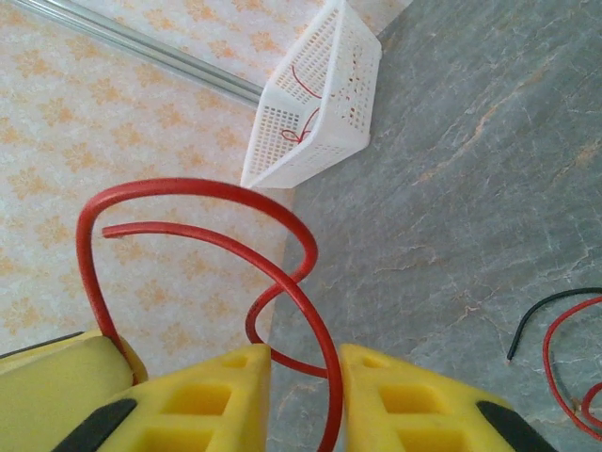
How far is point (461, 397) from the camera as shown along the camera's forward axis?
2.57 inches

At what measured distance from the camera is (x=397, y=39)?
0.566 m

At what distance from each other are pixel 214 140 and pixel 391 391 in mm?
782

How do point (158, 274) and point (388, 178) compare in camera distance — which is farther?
point (158, 274)

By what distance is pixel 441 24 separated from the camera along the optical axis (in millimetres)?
474

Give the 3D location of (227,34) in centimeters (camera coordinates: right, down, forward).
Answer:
(-14.8, -35.9, 69.7)

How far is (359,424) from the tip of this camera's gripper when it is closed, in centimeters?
3.2

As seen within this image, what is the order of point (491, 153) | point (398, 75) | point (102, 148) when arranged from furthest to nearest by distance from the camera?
point (102, 148)
point (398, 75)
point (491, 153)

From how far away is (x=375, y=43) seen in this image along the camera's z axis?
0.578 meters

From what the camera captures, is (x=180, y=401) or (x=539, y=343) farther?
(x=539, y=343)

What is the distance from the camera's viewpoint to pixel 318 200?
659 millimetres

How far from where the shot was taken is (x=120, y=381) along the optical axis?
3.56 inches

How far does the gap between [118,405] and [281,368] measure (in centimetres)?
58.8

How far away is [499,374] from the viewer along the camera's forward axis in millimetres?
284

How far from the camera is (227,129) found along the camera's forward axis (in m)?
0.812

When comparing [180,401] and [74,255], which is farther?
[74,255]

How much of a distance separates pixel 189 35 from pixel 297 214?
1.337ft

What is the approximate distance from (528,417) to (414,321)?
0.437 feet

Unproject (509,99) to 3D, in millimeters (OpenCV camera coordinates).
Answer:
(194, -117, 347)

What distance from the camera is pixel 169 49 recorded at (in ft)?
2.459

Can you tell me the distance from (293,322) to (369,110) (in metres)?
0.362

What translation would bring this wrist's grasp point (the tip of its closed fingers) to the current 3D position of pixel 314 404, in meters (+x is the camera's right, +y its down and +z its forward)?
(0.013, 0.211, 0.404)

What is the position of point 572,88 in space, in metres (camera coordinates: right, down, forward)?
(0.216, -0.109, 0.294)

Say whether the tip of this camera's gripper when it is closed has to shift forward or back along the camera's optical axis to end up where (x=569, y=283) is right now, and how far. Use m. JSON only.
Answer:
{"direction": "forward", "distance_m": 0.164}

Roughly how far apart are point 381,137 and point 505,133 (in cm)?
20.9

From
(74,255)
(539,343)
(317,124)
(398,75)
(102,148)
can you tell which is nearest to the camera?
(539,343)

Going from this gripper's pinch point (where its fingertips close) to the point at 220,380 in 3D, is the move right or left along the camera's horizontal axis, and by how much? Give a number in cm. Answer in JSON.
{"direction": "left", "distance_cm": 1.7}
